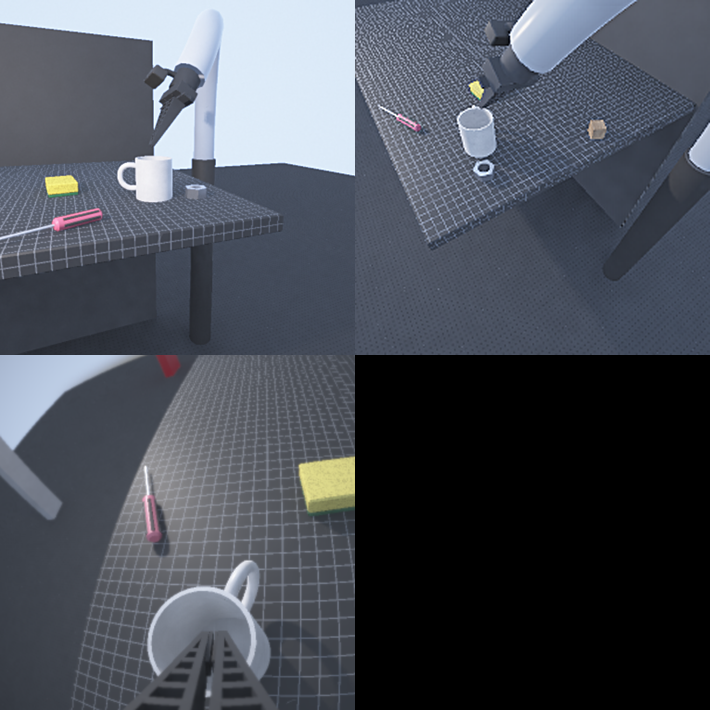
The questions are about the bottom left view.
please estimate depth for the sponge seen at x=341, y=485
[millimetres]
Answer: 218 mm
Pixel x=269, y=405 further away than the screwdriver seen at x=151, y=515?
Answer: Yes
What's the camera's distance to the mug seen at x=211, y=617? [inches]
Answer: 8.5 in
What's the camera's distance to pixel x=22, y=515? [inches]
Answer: 87.8 in
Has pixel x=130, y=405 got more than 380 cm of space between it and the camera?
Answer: No
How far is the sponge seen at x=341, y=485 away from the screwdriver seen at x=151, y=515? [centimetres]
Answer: 22.0 cm
